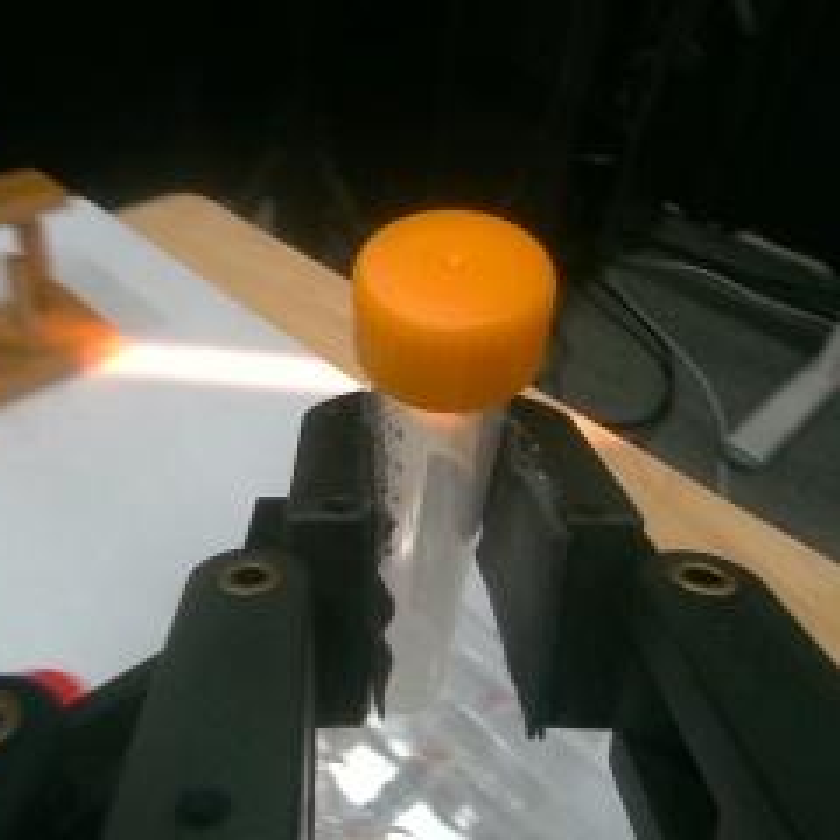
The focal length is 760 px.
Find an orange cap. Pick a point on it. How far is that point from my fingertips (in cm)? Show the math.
Where the fingertips would meet: pixel (416, 463), depth: about 11.2 cm
Orange cap: pixel (453, 274), depth: about 6.5 cm
Ahead = object depth - fingertip depth = 6.5 - 11.2 = -4.7 cm
Right of the fingertips: about -0.1 cm
Down from the fingertips: about -1.9 cm
Distance = sqrt(ahead^2 + right^2 + down^2) = sqrt((-4.7)^2 + (-0.1)^2 + (-1.9)^2) = 5.1 cm
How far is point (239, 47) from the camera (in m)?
1.408
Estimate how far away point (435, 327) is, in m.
0.061
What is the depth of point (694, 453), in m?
1.358
